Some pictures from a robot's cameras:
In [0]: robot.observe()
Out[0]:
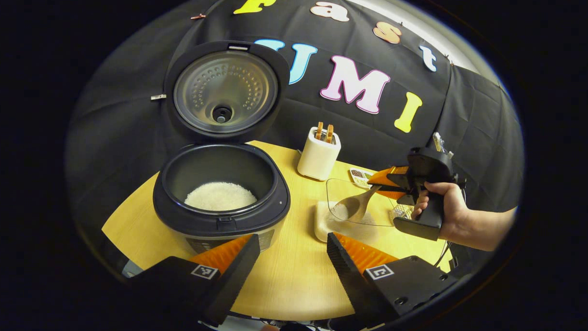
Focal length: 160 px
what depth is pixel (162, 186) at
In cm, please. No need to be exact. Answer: 16 centimetres.
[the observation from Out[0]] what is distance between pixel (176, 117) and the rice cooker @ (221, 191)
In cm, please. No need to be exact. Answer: 21 centimetres.
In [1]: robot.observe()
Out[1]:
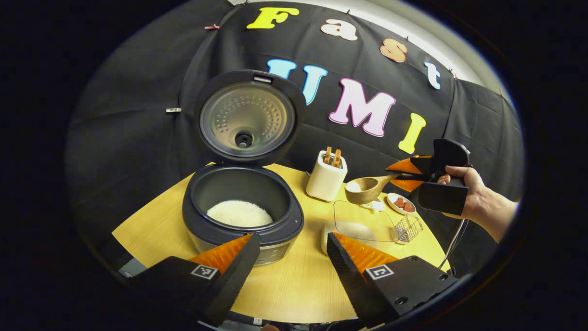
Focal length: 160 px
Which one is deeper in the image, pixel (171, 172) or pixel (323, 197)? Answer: Pixel (171, 172).
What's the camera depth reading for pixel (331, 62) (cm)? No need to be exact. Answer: 65 centimetres.
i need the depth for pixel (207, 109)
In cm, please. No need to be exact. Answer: 25 centimetres.
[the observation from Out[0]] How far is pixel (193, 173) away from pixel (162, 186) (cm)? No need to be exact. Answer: 12 centimetres.
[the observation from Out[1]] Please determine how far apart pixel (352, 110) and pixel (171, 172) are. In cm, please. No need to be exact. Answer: 115 centimetres.
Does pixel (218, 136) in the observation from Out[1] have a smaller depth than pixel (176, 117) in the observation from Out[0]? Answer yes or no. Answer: No.
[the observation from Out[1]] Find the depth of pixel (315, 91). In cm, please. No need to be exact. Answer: 73 centimetres.
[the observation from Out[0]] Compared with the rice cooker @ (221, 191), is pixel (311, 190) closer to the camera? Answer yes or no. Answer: No.
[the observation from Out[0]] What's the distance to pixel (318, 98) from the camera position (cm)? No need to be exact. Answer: 70 centimetres.
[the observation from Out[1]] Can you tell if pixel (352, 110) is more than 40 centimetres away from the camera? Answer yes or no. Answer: Yes.
